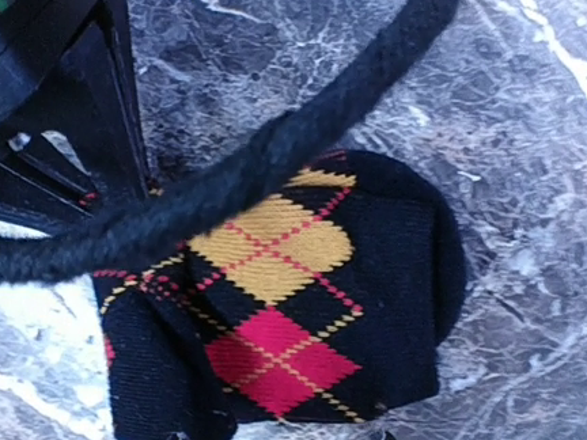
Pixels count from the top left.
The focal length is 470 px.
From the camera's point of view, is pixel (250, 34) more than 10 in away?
No.
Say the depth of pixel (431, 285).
Around 0.147 m.
